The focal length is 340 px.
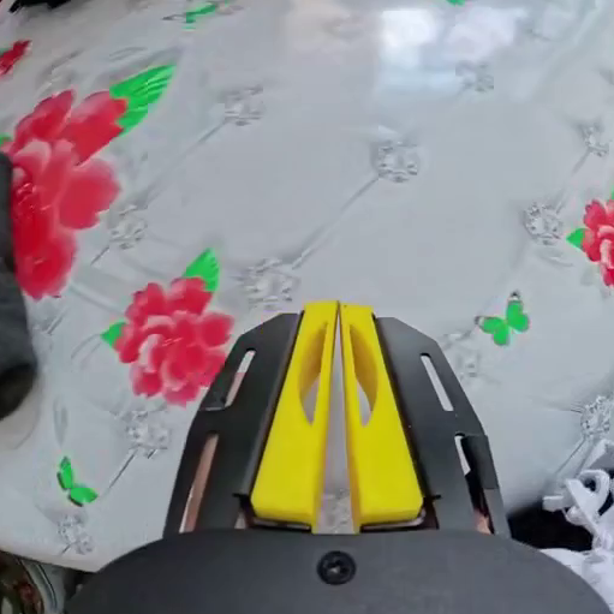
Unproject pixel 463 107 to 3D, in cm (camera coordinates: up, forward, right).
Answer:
(15.8, 22.2, 12.0)

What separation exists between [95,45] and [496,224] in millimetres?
431

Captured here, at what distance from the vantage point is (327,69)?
234mm

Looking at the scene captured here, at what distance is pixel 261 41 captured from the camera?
243 millimetres

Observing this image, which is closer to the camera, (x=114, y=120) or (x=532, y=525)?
(x=532, y=525)

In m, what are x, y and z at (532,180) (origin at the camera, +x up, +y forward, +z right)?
(0.097, 0.210, 0.169)

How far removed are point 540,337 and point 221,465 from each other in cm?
21.5

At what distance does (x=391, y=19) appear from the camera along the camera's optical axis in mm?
240

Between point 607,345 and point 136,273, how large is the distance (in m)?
0.345

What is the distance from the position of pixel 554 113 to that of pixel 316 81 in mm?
209

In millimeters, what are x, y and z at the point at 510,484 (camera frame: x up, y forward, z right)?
(-119, 181, 132)

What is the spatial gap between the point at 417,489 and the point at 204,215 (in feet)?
0.690

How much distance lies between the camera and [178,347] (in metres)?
0.211

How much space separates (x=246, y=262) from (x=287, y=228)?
34mm

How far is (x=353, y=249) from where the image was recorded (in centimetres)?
21.2

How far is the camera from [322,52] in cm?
23.7

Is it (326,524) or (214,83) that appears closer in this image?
(326,524)

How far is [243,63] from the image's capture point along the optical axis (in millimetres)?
240

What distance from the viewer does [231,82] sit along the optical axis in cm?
23.7

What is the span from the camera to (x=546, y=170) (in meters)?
0.210

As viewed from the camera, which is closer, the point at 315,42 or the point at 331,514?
the point at 331,514
